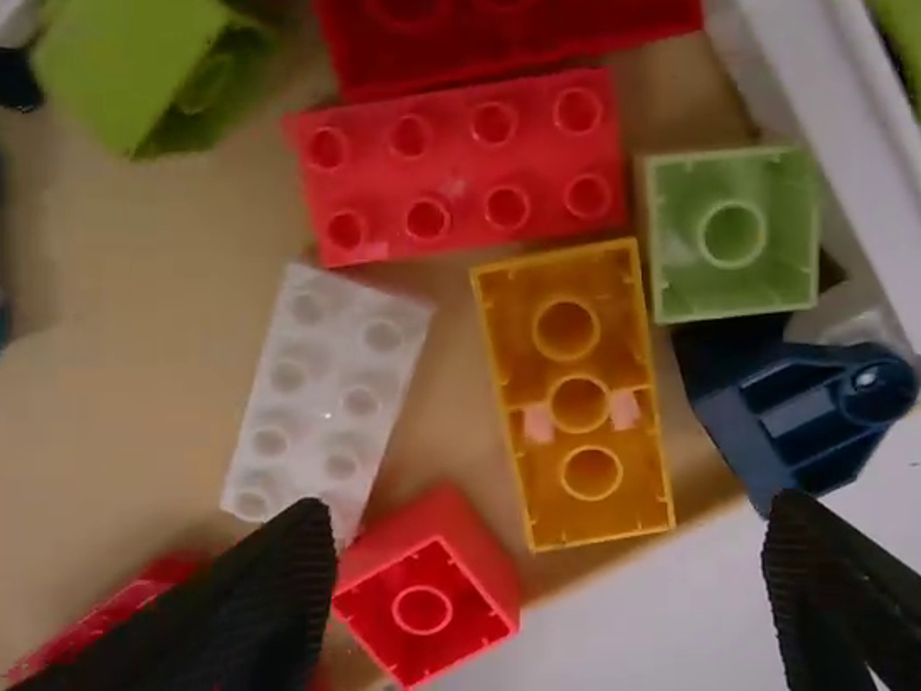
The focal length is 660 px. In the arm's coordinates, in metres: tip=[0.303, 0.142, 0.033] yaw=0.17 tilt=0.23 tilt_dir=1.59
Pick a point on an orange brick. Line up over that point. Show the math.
Orange brick: pixel (580, 403)
Spot straight below the gripper: (544, 416)
Error right in the image ≈ 0.007 m
Error up in the image ≈ 0.002 m
Image right, in the arm's axes = (cos(yaw), sin(yaw)) = (cos(0.17), sin(0.17)) = (0.986, 0.169)
Image up, in the arm's axes = (-sin(yaw), cos(yaw)) = (-0.169, 0.986)
Move = error right * image right + error up * image up = 0.007 * (0.986, 0.169) + 0.002 * (-0.169, 0.986) = (0.007, 0.003) m
Target = tip + move = (0.303, 0.142) + (0.007, 0.003) = (0.310, 0.145) m
Distance to move = sqrt(0.007^2 + 0.003^2) = 0.008 m
Already lined up (within 0.02 m)? 0.008 < 0.02, so yes
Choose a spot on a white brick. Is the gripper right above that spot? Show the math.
White brick: pixel (324, 396)
Spot straight below the gripper: (544, 416)
Error right in the image ≈ -0.049 m
Error up in the image ≈ 0.000 m
Image right, in the arm's axes = (cos(yaw), sin(yaw)) = (cos(0.17), sin(0.17)) = (0.986, 0.169)
Image up, in the arm's axes = (-sin(yaw), cos(yaw)) = (-0.169, 0.986)
Move = error right * image right + error up * image up = -0.049 * (0.986, 0.169) + 0.000 * (-0.169, 0.986) = (-0.048, -0.008) m
Target = tip + move = (0.303, 0.142) + (-0.048, -0.008) = (0.255, 0.134) m
Distance to move = sqrt((-0.048)^2 + (-0.008)^2) = 0.049 m
Lined up (within 0.02 m)? 0.049 >= 0.02, so no
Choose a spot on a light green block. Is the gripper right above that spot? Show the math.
Light green block: pixel (731, 236)
Spot straight below the gripper: (544, 416)
Error right in the image ≈ 0.037 m
Error up in the image ≈ 0.036 m
Image right, in the arm's axes = (cos(yaw), sin(yaw)) = (cos(0.17), sin(0.17)) = (0.986, 0.169)
Image up, in the arm's axes = (-sin(yaw), cos(yaw)) = (-0.169, 0.986)
Move = error right * image right + error up * image up = 0.037 * (0.986, 0.169) + 0.036 * (-0.169, 0.986) = (0.030, 0.042) m
Target = tip + move = (0.303, 0.142) + (0.030, 0.042) = (0.333, 0.184) m
Distance to move = sqrt(0.030^2 + 0.042^2) = 0.052 m
Lined up (within 0.02 m)? 0.052 >= 0.02, so no
